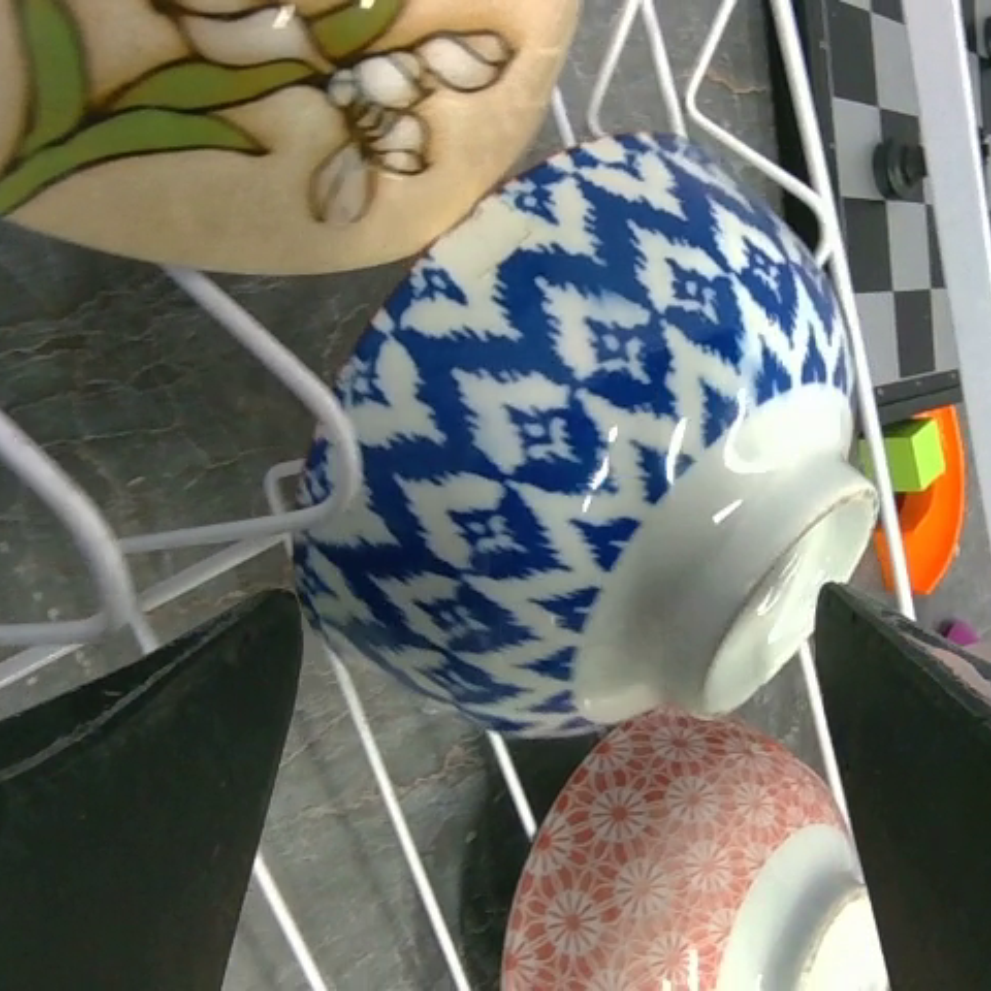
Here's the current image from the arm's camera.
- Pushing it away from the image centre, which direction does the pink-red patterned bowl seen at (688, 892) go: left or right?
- right
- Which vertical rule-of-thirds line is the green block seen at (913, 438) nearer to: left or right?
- right
